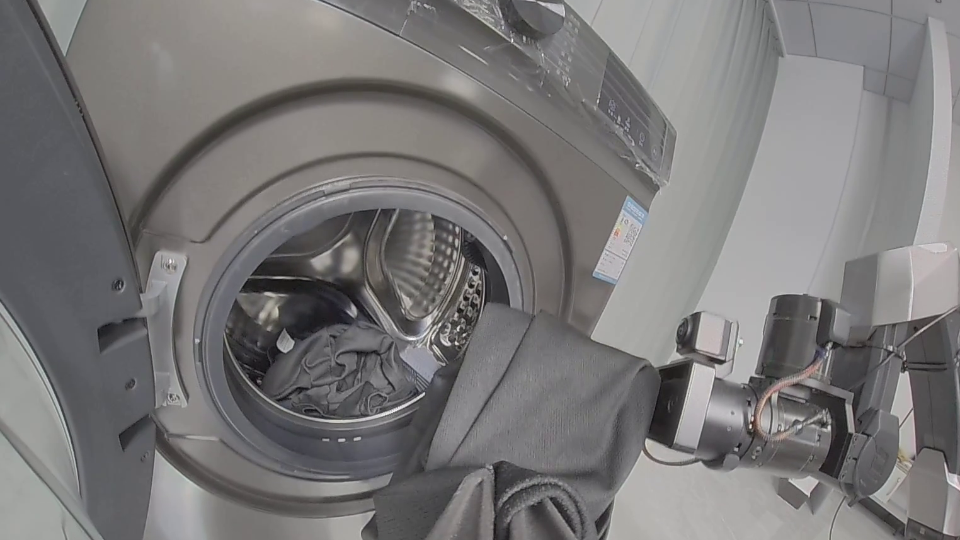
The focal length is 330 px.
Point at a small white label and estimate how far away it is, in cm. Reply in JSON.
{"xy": [630, 222], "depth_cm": 40.4}
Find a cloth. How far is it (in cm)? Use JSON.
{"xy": [344, 370], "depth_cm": 41.2}
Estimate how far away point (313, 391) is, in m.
0.388
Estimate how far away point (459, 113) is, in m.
0.229
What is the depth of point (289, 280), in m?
0.470
